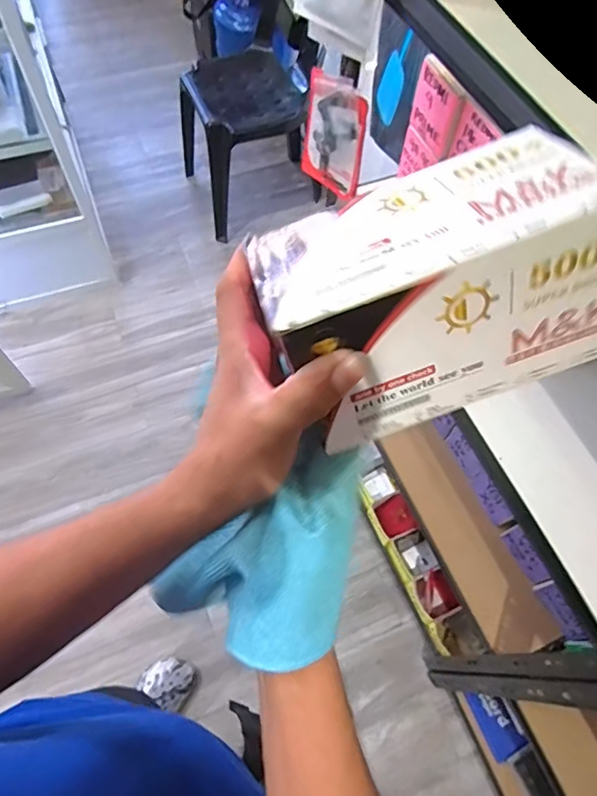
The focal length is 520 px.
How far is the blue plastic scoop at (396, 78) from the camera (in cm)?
120.7
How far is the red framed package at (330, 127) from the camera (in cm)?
71.7
